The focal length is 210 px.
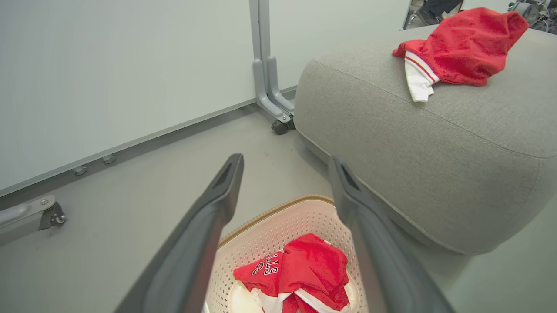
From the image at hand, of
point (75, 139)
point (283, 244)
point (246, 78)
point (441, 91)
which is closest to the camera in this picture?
point (441, 91)

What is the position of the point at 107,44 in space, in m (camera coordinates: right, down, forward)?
(-0.442, -0.268, 0.534)

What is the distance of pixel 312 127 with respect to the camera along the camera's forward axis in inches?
23.50

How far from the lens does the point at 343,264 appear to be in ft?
1.376

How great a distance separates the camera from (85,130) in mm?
601

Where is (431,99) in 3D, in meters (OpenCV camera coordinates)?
(0.271, -0.088, 0.375)

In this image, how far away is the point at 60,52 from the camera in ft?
1.584

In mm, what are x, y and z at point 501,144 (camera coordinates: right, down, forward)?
(330, -5, 305)

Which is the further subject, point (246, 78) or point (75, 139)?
point (246, 78)

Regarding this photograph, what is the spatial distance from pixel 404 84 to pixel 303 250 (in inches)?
15.34

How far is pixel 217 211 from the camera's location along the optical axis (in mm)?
74

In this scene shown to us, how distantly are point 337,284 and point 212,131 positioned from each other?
67.7 centimetres

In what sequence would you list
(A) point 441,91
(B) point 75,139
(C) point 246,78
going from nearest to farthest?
(A) point 441,91
(B) point 75,139
(C) point 246,78

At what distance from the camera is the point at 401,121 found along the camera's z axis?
394mm

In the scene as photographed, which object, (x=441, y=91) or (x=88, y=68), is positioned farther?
(x=88, y=68)

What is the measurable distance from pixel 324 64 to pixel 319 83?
0.166 feet

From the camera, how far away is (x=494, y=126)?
0.317 metres

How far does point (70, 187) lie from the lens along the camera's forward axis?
2.143ft

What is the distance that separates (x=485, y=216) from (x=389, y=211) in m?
0.176

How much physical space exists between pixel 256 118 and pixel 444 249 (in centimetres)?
74.2

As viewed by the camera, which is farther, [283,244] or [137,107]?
[137,107]

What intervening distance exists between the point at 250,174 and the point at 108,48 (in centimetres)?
51.6

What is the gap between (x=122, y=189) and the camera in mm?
647
